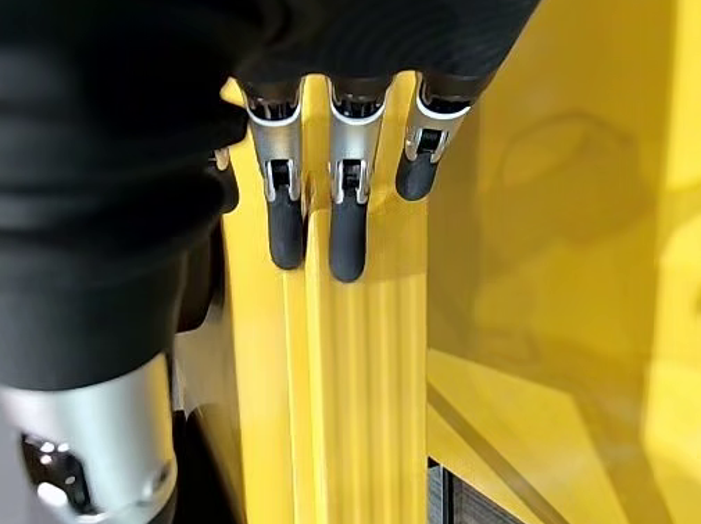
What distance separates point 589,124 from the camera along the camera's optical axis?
0.349 meters

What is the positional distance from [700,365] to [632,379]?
0.052 m

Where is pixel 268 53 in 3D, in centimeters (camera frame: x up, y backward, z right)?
(3.4, -7.3, -1.4)

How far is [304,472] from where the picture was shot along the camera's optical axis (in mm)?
144

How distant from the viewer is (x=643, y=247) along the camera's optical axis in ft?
1.072

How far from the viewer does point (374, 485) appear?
149 mm

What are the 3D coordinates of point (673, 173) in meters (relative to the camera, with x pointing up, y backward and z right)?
(0.057, -0.302, 0.208)

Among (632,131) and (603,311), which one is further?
(603,311)

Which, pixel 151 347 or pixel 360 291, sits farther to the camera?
pixel 360 291

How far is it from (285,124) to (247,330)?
0.116 meters

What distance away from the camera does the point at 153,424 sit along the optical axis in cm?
7.7

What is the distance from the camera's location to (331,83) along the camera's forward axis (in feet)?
0.331

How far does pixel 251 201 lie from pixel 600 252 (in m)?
0.288

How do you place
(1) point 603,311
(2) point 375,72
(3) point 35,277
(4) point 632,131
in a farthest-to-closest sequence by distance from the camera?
1. (1) point 603,311
2. (4) point 632,131
3. (2) point 375,72
4. (3) point 35,277

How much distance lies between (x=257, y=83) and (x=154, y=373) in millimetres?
62

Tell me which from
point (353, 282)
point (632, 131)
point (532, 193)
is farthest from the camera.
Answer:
point (532, 193)

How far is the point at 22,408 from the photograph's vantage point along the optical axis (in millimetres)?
65

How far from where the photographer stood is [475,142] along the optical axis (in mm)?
454

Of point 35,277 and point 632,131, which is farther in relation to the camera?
point 632,131

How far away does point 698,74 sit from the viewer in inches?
11.12

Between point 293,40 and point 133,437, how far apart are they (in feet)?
0.235

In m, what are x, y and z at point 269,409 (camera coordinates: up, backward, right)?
(-0.065, -0.188, -0.035)

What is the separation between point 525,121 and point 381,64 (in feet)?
1.188
